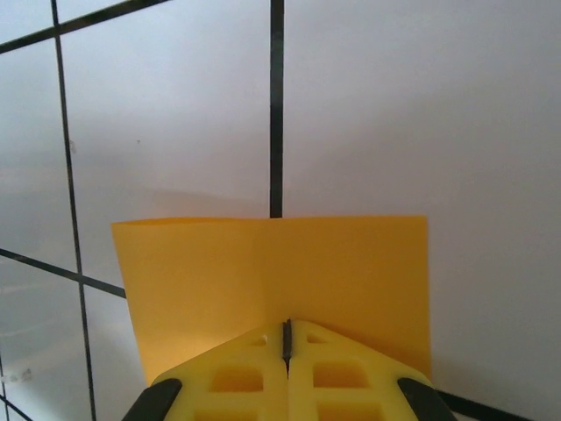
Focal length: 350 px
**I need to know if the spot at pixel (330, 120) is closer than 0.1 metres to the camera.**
Yep

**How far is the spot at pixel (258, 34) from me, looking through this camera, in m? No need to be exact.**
Around 0.09 metres

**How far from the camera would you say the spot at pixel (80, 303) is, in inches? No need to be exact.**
Around 6 inches

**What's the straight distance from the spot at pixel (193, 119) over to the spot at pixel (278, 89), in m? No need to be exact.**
Around 0.03 metres

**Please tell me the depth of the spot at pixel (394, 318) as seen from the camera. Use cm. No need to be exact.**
Around 8 centimetres

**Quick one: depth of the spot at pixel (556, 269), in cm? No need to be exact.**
Around 6 centimetres

